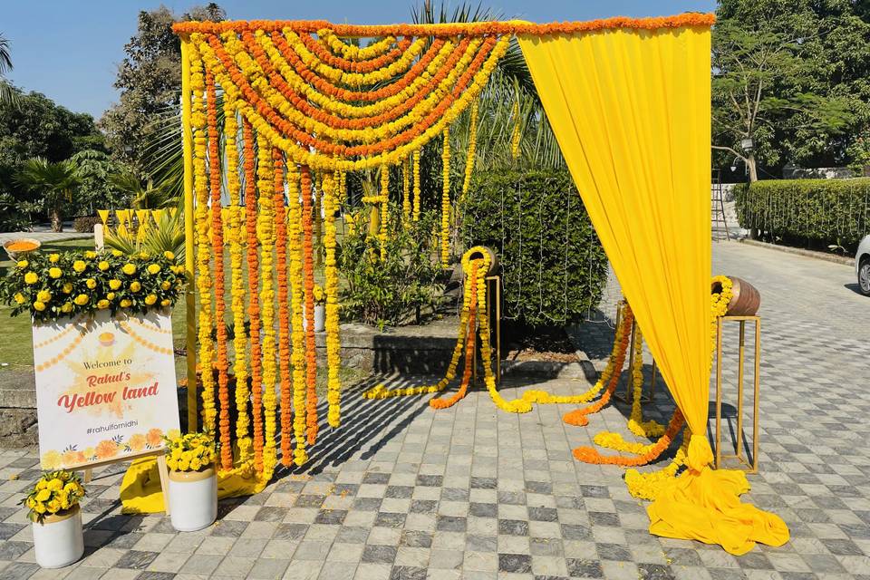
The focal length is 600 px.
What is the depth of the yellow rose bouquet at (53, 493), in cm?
330.9
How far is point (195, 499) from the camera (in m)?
3.69
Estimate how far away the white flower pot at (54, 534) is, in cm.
331.1
